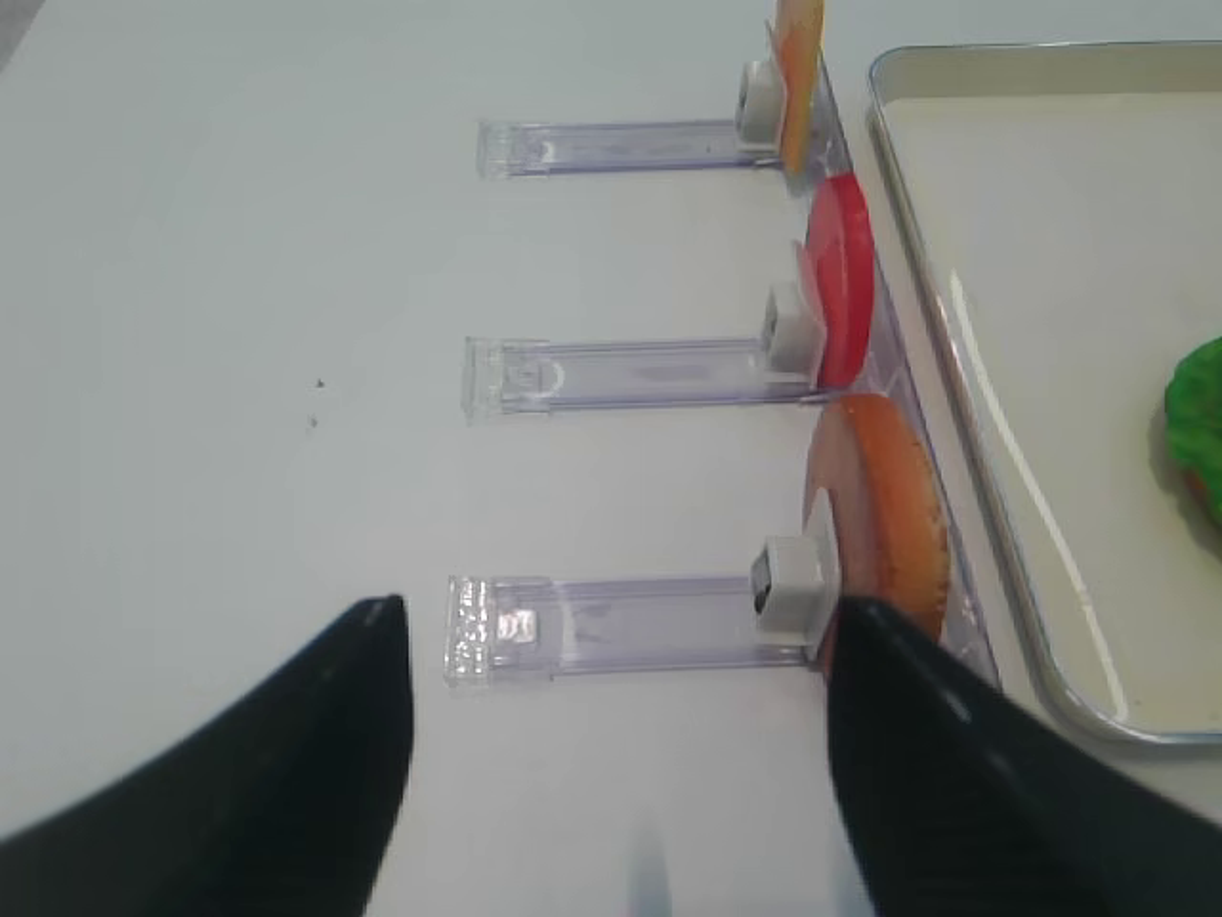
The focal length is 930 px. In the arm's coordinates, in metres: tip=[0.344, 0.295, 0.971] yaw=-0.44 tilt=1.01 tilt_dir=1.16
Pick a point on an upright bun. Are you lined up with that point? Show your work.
Upright bun: at (883, 518)
Going straight down, the gripper lands at: (644, 907)
Error right in the image ≈ 0.068 m
Error up in the image ≈ 0.078 m
Image right, in the arm's axes = (cos(yaw), sin(yaw)) = (cos(-0.44), sin(-0.44)) = (0.905, -0.426)
Image up, in the arm's axes = (-sin(yaw), cos(yaw)) = (0.426, 0.905)
Move = error right × image right + error up × image up = 0.068 × (0.905, -0.426) + 0.078 × (0.426, 0.905) = (0.095, 0.042) m
Goal = tip + move = (0.344, 0.295) + (0.095, 0.042) = (0.439, 0.337) m
Distance to move = √(0.095² + 0.042²) = 0.104 m
Lined up (within 0.02 m)? 0.104 ≥ 0.02, so no
